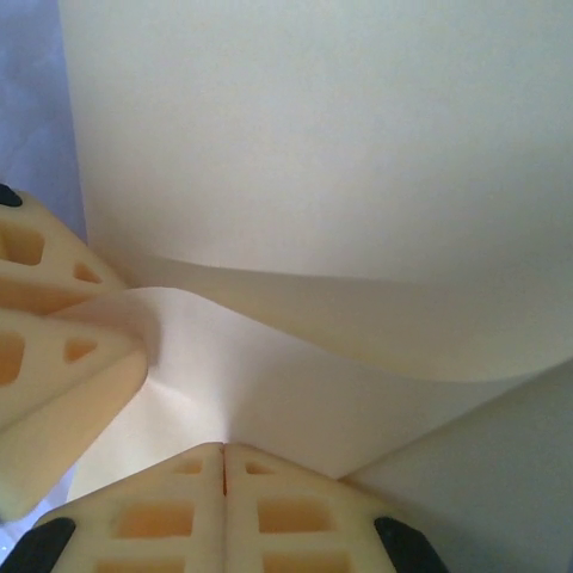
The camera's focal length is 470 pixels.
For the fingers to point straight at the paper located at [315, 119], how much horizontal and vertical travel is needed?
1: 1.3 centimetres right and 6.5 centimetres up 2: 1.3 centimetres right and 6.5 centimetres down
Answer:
1
